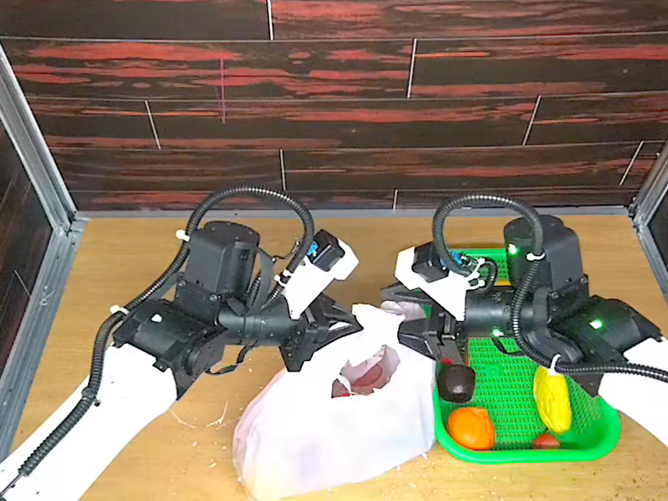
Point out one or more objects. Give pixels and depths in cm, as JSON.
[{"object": "orange fake fruit", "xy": [472, 428], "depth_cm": 86.7}]
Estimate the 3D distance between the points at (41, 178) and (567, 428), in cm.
102.8
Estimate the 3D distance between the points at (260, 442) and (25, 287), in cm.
64.3
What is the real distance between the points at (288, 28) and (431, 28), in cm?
21.9
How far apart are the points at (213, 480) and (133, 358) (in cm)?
43.9
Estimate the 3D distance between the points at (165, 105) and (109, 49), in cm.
12.3
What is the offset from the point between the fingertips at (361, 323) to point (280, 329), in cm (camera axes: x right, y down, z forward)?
-9.0, 0.0, -7.5
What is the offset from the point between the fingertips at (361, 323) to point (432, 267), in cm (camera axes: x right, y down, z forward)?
6.0, -6.5, -12.9
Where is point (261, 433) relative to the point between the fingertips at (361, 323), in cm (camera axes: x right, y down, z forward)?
-12.0, 13.7, 2.5
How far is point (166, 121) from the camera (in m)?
1.073
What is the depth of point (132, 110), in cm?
105.4
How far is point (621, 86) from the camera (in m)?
1.028
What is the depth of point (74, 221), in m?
1.244
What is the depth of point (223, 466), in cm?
89.8
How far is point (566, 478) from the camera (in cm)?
88.8
